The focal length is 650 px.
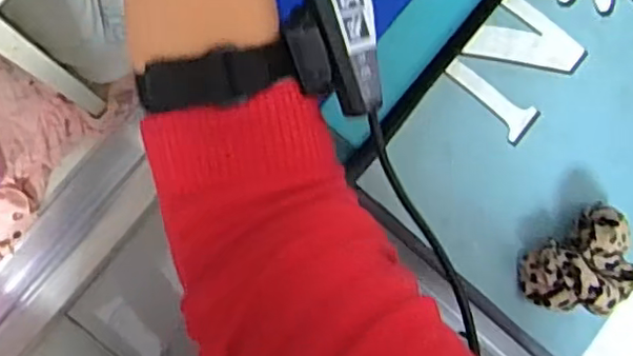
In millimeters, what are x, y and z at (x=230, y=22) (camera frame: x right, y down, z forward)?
(-39, -70, 292)

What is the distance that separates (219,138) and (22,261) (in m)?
0.504

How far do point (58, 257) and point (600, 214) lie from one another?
560mm

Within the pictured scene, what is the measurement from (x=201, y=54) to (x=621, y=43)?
256mm

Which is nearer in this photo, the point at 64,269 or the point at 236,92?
the point at 236,92

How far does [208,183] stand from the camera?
0.300 m

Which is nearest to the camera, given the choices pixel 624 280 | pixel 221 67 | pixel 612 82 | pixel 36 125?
pixel 221 67

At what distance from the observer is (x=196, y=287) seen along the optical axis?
0.991 feet

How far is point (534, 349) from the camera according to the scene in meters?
0.381

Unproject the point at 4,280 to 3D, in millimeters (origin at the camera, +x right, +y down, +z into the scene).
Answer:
(-338, 111, 703)

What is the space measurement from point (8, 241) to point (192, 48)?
48.4cm

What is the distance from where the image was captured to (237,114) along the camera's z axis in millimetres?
293

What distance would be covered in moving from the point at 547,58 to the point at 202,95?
210mm

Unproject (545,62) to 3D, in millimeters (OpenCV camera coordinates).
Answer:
(134, -68, 383)

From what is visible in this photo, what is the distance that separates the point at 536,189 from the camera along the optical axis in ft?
1.255

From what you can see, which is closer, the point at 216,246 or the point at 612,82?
the point at 216,246

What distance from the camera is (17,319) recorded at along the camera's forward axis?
2.290 feet

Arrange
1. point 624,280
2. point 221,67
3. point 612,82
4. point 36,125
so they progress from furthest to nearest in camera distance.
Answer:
point 36,125 > point 612,82 > point 624,280 > point 221,67

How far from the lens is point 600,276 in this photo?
0.348 m

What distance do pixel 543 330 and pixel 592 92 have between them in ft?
0.464

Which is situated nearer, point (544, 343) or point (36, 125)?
point (544, 343)

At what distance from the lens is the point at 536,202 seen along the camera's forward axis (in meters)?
0.382

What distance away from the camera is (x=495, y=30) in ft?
1.246
